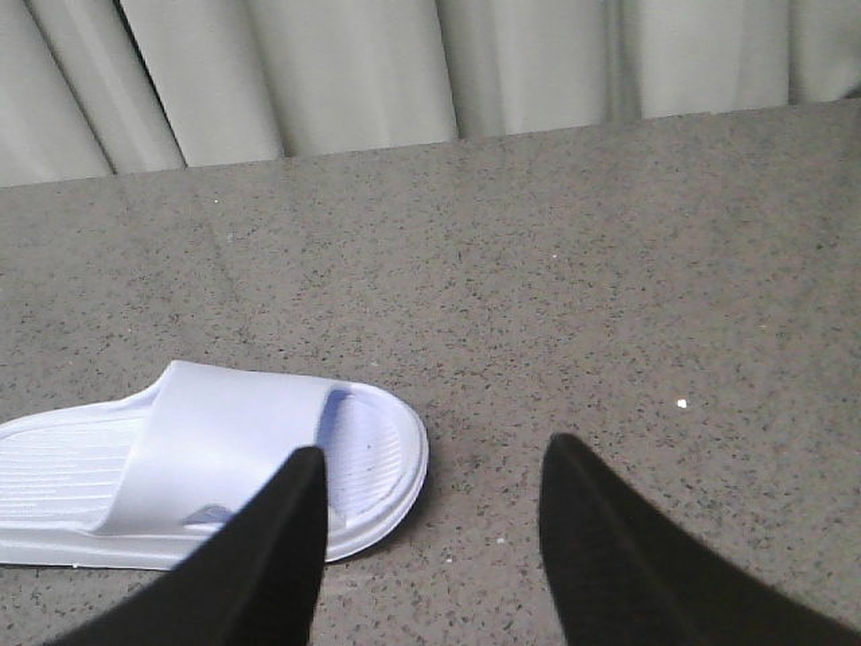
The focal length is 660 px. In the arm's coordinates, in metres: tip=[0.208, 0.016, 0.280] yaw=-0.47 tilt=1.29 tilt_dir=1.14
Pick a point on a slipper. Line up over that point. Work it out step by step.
Slipper: at (124, 483)
Spot straight below the gripper: below the image
Gap right in the image ≈ -0.145 m
Gap up in the image ≈ 0.102 m
Image right, in the arm's axes = (cos(yaw), sin(yaw)) = (cos(-0.47), sin(-0.47)) = (0.892, -0.453)
Image up, in the arm's axes = (-sin(yaw), cos(yaw)) = (0.453, 0.892)
Move = gap right × image right + gap up × image up = -0.145 × (0.892, -0.453) + 0.102 × (0.453, 0.892) = (-0.083, 0.157) m
New position = tip + move = (0.208, 0.016) + (-0.083, 0.157) = (0.125, 0.173) m
Distance to move = √((-0.083)² + 0.157²) = 0.178 m
Lined up to begin with (within 0.02 m)? 0.178 ≥ 0.02, so no
